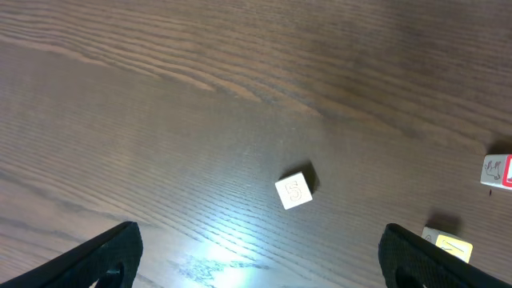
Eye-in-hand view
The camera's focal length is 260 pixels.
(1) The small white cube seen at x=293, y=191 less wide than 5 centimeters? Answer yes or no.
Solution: Yes.
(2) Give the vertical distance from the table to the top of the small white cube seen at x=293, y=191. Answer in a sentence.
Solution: It reaches 3.0 centimeters.
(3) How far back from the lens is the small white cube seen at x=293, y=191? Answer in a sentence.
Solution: I'd say 27.0 centimeters.
